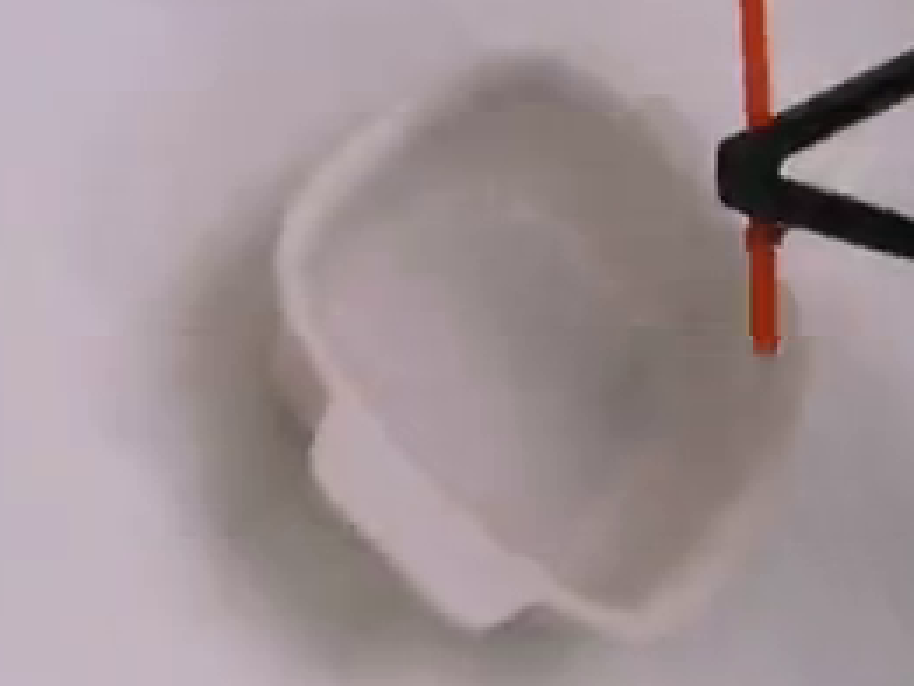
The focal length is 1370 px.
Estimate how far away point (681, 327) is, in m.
0.453
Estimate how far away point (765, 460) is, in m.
0.398
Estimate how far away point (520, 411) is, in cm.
40.2
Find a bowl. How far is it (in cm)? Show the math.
Pixel: (523, 358)
Endpoints: (393, 115), (668, 627)
Size in pixels = √((668 − 393)² + (627 − 115)²) = 581 px
Real size ≈ 15.8 cm
Depth = focal length × real size ÷ size in pixels = 1370 × 15.8 ÷ 581 = 37.3 cm
